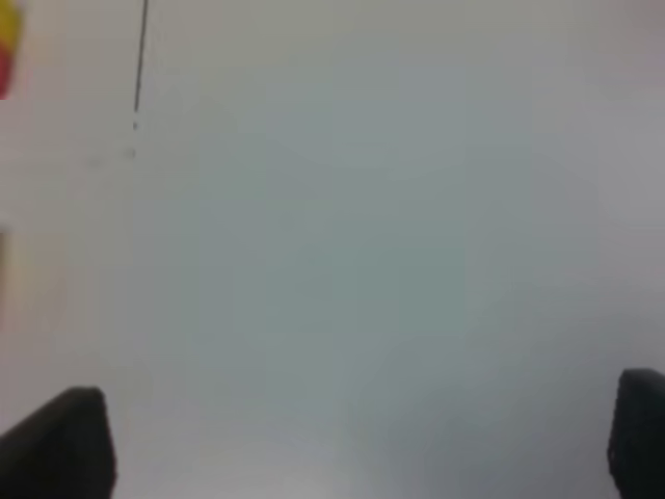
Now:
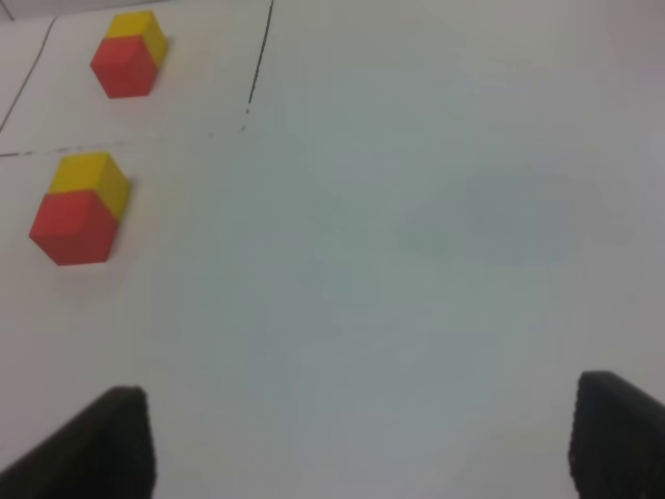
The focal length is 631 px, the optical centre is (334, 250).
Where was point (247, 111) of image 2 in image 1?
[138, 125]
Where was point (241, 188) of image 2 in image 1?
[138, 246]
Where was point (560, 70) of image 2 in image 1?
[515, 75]
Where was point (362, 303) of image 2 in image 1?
[293, 415]
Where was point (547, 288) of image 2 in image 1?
[500, 395]
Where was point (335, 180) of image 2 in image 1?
[253, 235]
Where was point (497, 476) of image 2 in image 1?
out of view
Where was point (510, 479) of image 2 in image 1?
out of view
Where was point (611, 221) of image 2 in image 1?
[571, 302]
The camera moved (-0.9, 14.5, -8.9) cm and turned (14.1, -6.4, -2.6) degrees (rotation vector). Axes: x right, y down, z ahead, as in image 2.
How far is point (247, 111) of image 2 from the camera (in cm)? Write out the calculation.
In image 1: (138, 125)
Lens distortion: small
With the camera's turn undone = (138, 125) rotated by (-14.1, 6.4, 2.6) degrees = (218, 276)
Parallax in y = 276 − 111 = 165 px
Pixels from centre = 276 − 250 = 26 px
Depth = (focal length × move down − pixels from centre × move ahead) ÷ parallax = (631 × 14.5 − 26 × (-8.9)) ÷ 165 = (9149.5 − (-231.4)) ÷ 165 = 9380.9 ÷ 165 = 56.9 cm
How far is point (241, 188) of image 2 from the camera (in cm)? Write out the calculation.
In image 1: (138, 246)
Lens distortion: small
With the camera's turn undone = (138, 246) rotated by (-14.1, 6.4, 2.6) degrees = (206, 395)
Parallax in y = 395 − 188 = 207 px
Pixels from centre = 395 − 250 = 145 px
Depth = (focal length × move down − pixels from centre × move ahead) ÷ parallax = (631 × 14.5 − 145 × (-8.9)) ÷ 207 = (9149.5 − (-1290.5)) ÷ 207 = 10440 ÷ 207 = 50.4 cm
